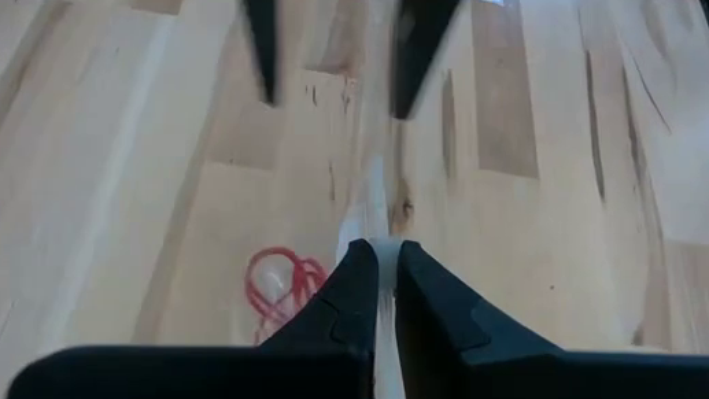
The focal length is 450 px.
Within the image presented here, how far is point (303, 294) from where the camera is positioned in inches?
9.64

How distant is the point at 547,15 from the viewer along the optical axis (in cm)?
37.5

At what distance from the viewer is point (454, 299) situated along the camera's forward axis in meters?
0.074

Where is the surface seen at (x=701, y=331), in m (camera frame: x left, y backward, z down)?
(-0.214, -0.280, 0.081)

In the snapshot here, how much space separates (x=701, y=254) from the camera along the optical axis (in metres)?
0.303

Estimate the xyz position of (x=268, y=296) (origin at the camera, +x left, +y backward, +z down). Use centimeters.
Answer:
(4.7, -24.1, 5.3)

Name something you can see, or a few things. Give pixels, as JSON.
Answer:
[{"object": "red bands", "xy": [277, 281]}]

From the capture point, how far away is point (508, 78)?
338 mm

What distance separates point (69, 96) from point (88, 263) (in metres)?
0.110

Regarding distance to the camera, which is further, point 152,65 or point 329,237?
point 152,65

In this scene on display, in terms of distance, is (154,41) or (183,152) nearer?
(183,152)

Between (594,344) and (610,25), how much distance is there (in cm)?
27.7

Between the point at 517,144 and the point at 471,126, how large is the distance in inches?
1.38

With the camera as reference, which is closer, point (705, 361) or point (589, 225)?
point (705, 361)

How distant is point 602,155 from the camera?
323mm

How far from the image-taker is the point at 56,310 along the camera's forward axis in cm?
21.9

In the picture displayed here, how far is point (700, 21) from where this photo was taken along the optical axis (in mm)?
406

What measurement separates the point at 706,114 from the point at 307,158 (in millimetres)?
326
